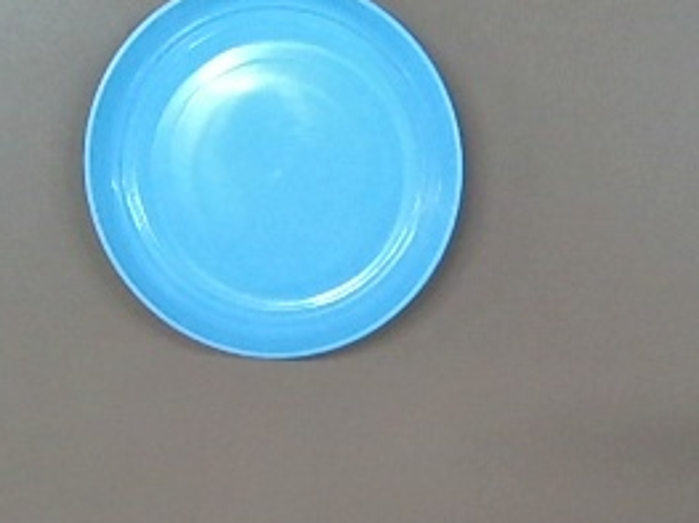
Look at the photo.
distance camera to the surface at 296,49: 562 millimeters
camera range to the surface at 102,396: 588 millimeters
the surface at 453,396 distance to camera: 583 millimeters
